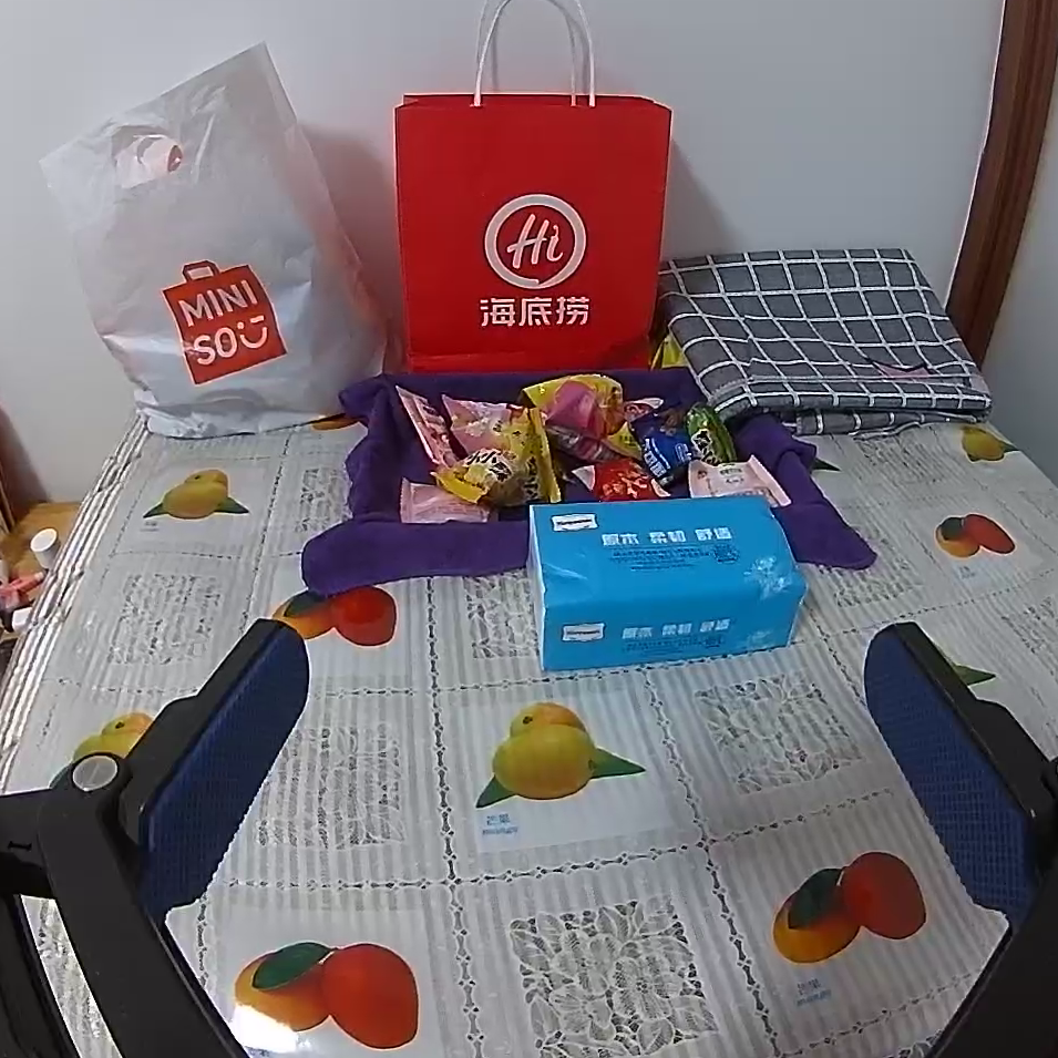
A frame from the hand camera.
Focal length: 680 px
**Question:** In a left-right mirrored copy of this photo, which side shows the folded checked cloth at (821, 330), left or right?
1. right 2. left
**Answer:** 2

**Question:** Splitting the image down the middle, would the right piece hold less or more of the white plastic bag at (212, 264) than the left piece?
1. more 2. less
**Answer:** 2

